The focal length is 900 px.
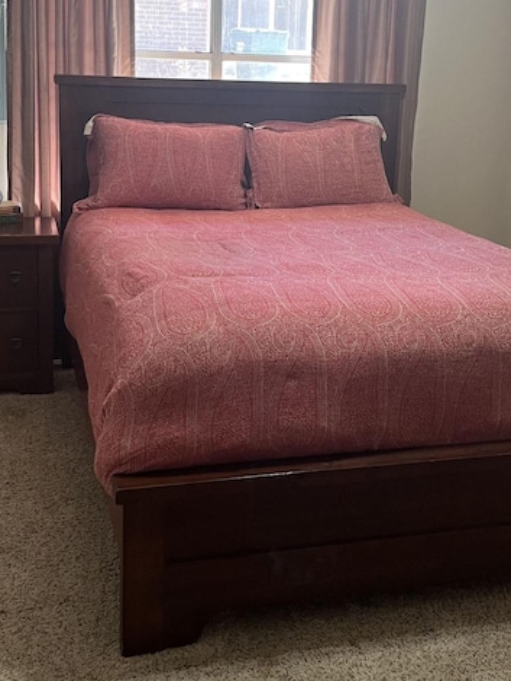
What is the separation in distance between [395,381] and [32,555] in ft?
3.75

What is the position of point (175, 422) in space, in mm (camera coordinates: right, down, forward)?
(-181, 183, 2082)

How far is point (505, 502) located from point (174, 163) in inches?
77.2

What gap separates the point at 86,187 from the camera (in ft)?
12.6

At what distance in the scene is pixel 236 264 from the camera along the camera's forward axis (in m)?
2.70

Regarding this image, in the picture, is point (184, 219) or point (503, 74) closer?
point (184, 219)

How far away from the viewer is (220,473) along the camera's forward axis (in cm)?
212

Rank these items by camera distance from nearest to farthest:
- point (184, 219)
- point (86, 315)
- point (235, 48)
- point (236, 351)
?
point (236, 351) → point (86, 315) → point (184, 219) → point (235, 48)

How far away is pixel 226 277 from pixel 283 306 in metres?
0.31

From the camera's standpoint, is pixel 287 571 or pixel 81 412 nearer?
pixel 287 571

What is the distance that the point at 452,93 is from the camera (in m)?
4.38

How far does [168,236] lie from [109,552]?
1074 mm

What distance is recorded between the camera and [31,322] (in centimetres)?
365

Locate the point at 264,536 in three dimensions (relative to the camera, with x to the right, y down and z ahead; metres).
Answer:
(0.02, 0.47, 2.21)

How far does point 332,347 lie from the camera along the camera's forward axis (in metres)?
2.16

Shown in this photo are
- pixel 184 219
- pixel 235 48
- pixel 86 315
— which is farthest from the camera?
pixel 235 48

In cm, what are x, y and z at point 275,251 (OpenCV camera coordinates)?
(7, -29, 290)

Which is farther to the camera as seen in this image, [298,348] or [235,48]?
[235,48]

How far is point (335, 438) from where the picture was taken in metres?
2.18

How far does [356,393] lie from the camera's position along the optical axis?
2173 mm

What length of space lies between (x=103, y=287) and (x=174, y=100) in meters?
1.52

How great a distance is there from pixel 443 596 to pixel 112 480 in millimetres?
971

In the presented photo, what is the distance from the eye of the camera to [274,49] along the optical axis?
165 inches
